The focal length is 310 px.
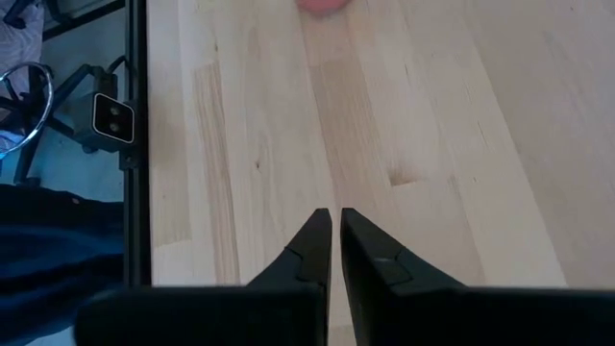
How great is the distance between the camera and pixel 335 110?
28.0cm

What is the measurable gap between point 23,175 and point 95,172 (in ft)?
1.431

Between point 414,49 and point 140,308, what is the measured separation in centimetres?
28.9

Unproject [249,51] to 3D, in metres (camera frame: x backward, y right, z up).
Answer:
(-0.323, -0.060, 0.126)

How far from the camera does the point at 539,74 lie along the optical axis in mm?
238

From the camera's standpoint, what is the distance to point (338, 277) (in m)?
0.247

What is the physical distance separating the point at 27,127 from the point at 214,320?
2.002m

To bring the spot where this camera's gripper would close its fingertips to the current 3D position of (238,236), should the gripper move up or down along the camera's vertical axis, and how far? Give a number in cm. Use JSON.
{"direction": "down", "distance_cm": 3.8}

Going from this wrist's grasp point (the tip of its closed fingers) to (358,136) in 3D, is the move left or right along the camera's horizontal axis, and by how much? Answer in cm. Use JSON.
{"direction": "right", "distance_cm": 3.4}

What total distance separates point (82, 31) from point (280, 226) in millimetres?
2034

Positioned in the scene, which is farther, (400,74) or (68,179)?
(68,179)

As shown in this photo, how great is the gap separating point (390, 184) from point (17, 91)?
197.3 cm

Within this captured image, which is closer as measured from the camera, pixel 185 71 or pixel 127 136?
pixel 127 136

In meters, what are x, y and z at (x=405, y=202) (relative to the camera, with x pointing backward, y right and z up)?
(-0.245, 0.077, -0.022)

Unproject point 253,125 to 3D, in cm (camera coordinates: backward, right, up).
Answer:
(-30.2, -5.2, 4.6)

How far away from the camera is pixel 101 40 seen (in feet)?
5.331

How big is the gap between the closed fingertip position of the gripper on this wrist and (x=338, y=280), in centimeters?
15.3

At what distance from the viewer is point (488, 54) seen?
25.3cm

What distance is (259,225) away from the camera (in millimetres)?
276

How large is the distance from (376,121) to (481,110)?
82mm

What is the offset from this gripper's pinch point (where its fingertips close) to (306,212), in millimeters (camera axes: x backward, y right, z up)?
(-157, -11, -15)

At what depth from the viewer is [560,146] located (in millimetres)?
223

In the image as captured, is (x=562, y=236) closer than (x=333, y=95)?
Yes

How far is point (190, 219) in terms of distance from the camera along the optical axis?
0.298 metres

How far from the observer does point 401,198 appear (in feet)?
0.809

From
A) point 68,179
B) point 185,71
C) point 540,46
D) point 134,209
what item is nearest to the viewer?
point 540,46

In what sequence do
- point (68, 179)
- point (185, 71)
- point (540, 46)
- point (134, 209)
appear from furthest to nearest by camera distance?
point (68, 179)
point (185, 71)
point (134, 209)
point (540, 46)
